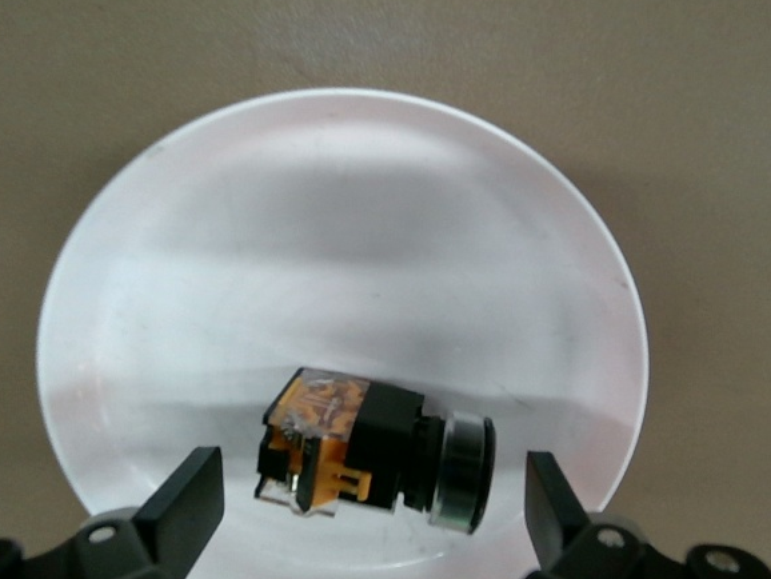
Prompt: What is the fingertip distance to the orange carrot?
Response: Not in view

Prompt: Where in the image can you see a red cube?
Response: No red cube in view

